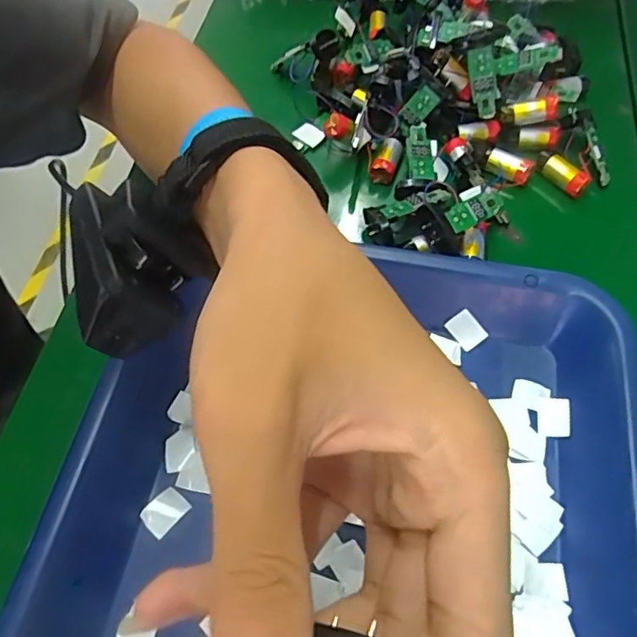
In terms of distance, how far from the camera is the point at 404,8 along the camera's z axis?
0.429m

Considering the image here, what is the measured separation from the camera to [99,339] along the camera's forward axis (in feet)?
0.637

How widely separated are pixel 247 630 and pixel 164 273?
12.7 cm

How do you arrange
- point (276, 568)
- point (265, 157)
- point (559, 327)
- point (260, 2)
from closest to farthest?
point (276, 568) → point (265, 157) → point (559, 327) → point (260, 2)

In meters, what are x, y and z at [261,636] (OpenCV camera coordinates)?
(-0.011, 0.060, 0.108)

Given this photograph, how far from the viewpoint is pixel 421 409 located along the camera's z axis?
0.125 metres

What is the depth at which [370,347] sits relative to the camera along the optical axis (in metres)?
0.134

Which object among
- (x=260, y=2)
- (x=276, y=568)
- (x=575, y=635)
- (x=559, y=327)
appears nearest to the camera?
(x=276, y=568)

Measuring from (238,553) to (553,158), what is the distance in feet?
1.093

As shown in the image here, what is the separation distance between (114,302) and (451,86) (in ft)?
0.932

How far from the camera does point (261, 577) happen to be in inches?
4.36

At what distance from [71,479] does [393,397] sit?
176mm

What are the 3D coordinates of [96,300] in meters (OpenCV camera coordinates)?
(-0.072, -0.006, 0.187)

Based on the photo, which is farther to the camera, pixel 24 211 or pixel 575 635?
pixel 24 211

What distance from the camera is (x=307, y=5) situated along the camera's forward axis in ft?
1.586

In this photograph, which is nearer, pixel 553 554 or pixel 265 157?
pixel 265 157

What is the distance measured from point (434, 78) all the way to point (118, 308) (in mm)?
274

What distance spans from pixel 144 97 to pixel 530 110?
0.239 metres

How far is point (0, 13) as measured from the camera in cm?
23.5

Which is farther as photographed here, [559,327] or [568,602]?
[559,327]

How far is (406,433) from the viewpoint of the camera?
0.125 meters

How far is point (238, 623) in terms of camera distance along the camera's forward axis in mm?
110

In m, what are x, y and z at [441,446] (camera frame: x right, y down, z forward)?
(0.027, 0.028, 0.122)
